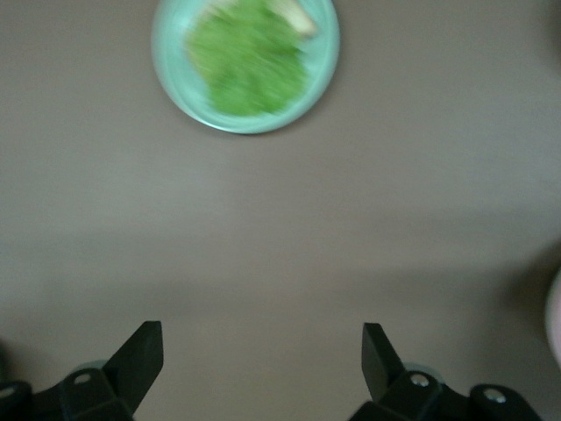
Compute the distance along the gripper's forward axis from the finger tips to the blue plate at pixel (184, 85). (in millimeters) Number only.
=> 236
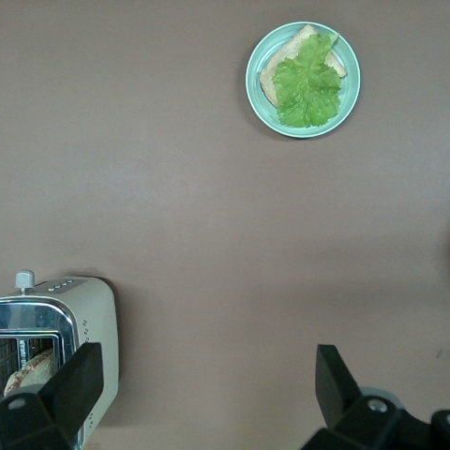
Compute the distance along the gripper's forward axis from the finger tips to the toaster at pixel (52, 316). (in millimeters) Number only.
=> 326
